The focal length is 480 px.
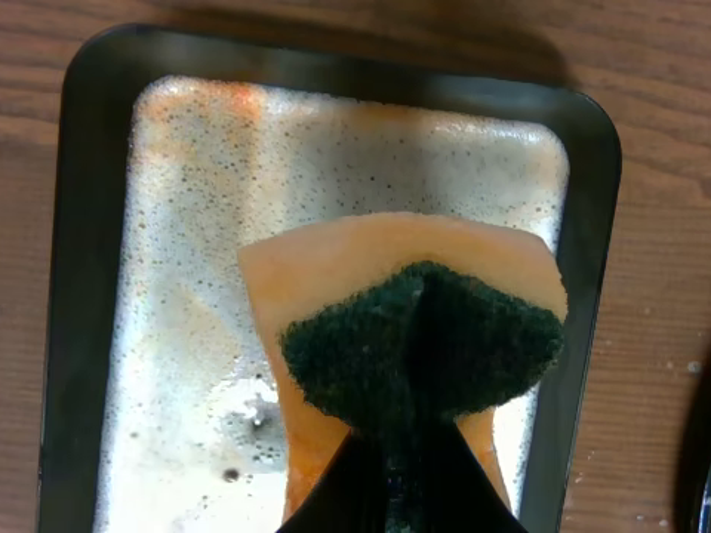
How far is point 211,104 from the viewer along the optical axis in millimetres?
188

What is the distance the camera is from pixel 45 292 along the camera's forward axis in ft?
0.701

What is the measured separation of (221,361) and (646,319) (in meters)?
0.183

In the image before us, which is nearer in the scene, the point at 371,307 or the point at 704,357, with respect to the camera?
the point at 371,307

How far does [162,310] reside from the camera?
20.4 centimetres

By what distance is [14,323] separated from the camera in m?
0.216

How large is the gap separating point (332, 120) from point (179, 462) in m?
0.154

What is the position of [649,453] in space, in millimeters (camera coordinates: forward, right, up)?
(205, 133, -85)

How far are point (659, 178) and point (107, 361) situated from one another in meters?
0.242

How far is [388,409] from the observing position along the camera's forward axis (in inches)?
3.35

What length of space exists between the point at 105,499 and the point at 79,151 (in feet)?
0.463

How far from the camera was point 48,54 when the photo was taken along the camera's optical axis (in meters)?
0.202

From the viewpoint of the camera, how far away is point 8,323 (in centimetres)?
21.6

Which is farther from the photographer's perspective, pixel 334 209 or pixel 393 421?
pixel 334 209

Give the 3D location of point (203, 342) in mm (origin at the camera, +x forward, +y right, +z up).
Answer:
(205, -62, -31)

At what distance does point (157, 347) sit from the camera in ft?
0.675

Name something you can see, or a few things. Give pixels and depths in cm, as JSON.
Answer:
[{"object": "green-and-orange sponge", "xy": [421, 344], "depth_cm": 9.4}, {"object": "rust-stained rectangular pan", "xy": [356, 178], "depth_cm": 19.0}]
